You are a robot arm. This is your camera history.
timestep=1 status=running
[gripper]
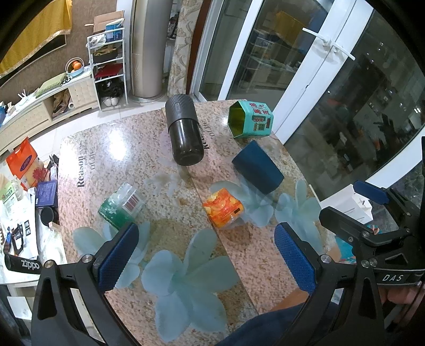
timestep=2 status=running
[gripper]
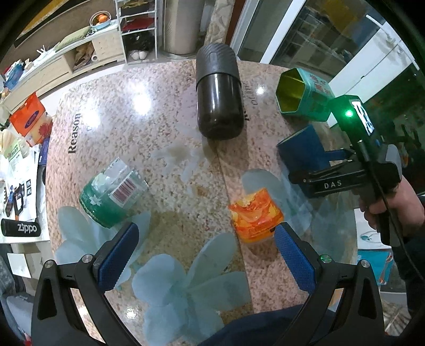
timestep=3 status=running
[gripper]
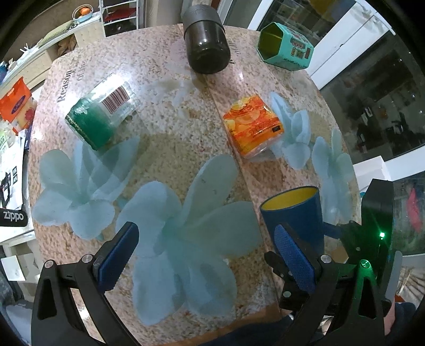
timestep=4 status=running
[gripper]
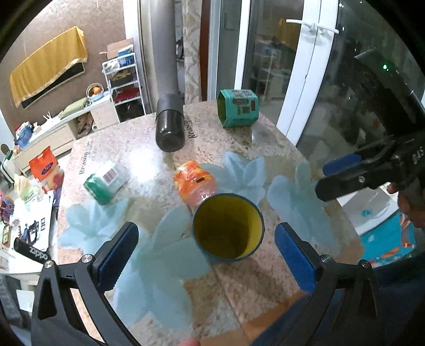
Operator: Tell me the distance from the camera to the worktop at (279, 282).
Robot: 8.4 inches.
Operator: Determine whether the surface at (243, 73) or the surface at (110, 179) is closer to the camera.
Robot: The surface at (110, 179).
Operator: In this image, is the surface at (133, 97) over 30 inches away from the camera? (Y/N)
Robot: Y.
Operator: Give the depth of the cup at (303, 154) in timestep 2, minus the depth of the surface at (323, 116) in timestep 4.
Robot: -18.7 inches.
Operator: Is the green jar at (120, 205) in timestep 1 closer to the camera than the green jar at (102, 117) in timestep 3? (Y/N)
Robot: N.
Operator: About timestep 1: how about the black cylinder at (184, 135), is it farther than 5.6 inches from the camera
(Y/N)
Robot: Y.
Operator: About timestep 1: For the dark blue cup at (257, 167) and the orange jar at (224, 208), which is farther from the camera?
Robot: The dark blue cup.
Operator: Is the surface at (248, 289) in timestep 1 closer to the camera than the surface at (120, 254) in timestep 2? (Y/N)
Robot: N.
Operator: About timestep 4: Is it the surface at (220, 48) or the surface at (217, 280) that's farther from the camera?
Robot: The surface at (220, 48).
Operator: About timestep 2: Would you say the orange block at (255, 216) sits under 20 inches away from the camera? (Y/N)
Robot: Y.
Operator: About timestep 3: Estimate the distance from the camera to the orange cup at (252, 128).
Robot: 6.4 inches.
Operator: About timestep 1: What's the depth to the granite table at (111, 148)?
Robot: 13.7 inches.
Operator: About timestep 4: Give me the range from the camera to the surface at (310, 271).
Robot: 2.4 inches.
